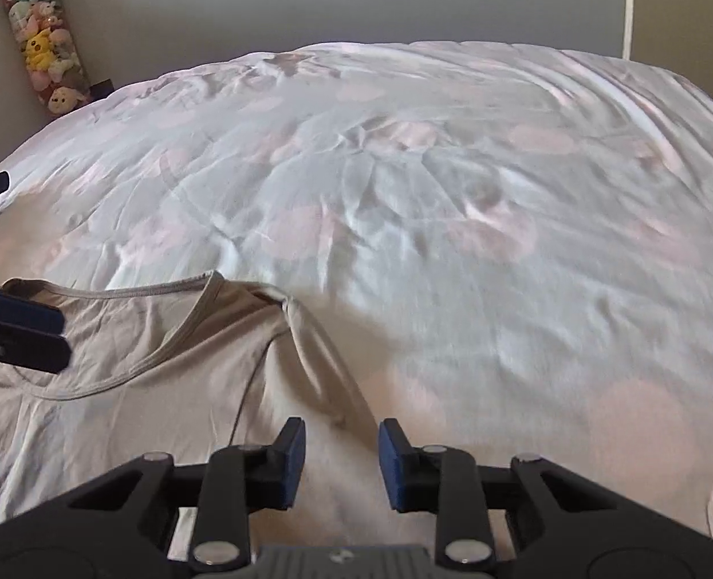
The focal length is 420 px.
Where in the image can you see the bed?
(408, 199)

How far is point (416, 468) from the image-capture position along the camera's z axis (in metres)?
0.094

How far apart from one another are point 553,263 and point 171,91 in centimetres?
84.0

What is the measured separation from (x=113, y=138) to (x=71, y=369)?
0.538 meters

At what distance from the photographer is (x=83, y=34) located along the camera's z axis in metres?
1.510

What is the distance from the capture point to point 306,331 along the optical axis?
250 millimetres

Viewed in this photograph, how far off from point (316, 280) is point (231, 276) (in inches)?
2.78

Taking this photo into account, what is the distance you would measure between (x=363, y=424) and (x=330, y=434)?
18mm

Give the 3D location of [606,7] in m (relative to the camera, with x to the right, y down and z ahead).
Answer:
(0.906, -1.049, 1.106)

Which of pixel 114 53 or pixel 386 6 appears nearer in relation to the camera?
pixel 386 6

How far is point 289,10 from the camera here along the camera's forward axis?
4.673ft

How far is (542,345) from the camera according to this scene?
23.7cm

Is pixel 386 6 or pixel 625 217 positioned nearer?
pixel 625 217

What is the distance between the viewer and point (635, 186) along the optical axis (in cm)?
34.1

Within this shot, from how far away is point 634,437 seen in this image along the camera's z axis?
0.611 feet

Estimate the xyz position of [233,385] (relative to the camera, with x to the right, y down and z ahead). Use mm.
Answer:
(-73, 57, 244)

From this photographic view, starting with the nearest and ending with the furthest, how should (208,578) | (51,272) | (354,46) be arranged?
(208,578), (51,272), (354,46)

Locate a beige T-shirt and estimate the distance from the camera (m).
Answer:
[64, 416], 0.243 m

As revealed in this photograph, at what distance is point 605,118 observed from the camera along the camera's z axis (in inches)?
17.92
